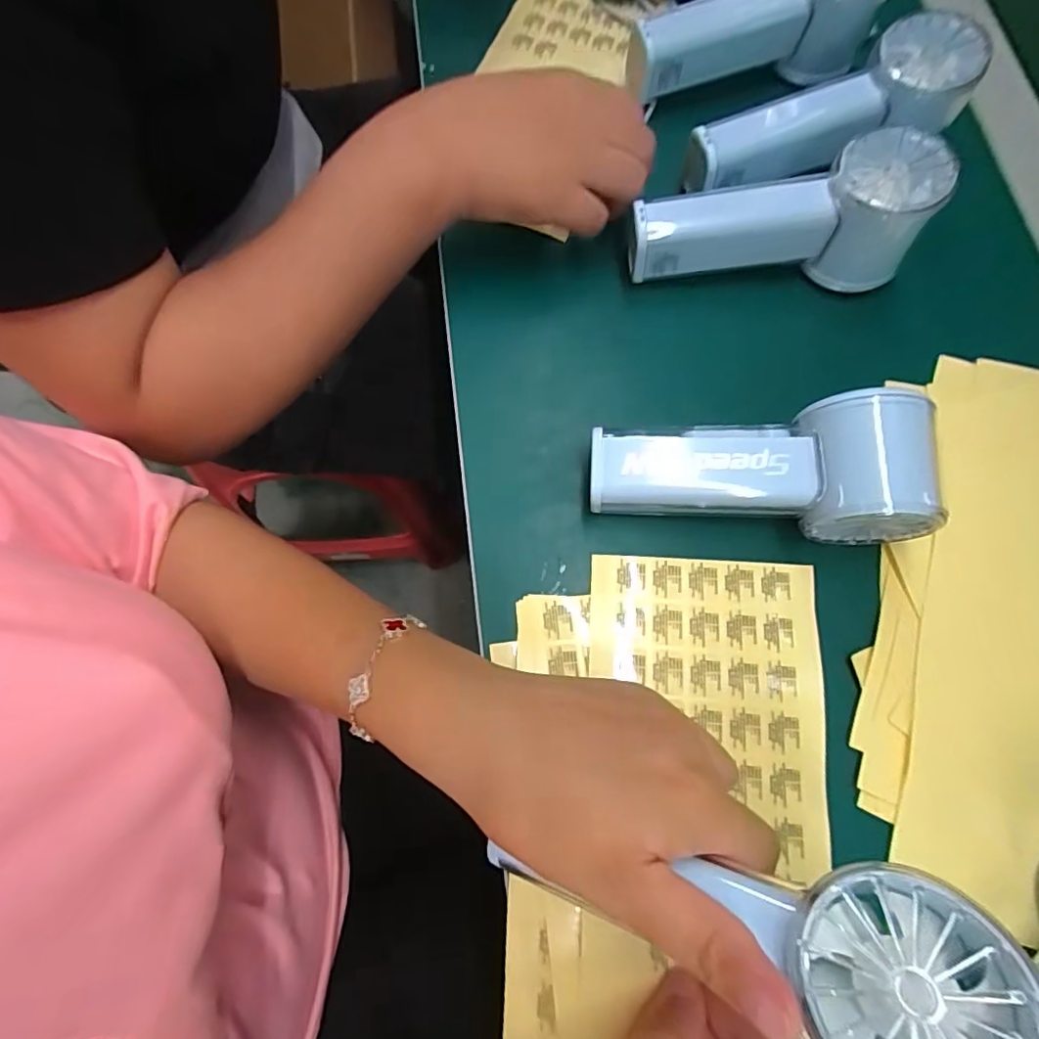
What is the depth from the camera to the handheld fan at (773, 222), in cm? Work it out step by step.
Edges: (630, 279), (957, 181)
Real span parallel to the image plane ~ 18.1 cm
Apparent span = sqrt((957 - 630)**2 + (279 - 181)**2) = 341 px
Focal length ~ 550 px
Distance from the camera = focal length * real span / apparent span = 550 * 18.1 / 341 = 29.2 cm
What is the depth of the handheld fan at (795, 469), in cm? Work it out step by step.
Edges: (589, 496), (937, 460)
Real span parallel to the image plane ~ 16.2 cm
Apparent span = sqrt((937 - 589)**2 + (496 - 460)**2) = 350 px
Distance from the camera = focal length * real span / apparent span = 550 * 16.2 / 350 = 25.5 cm
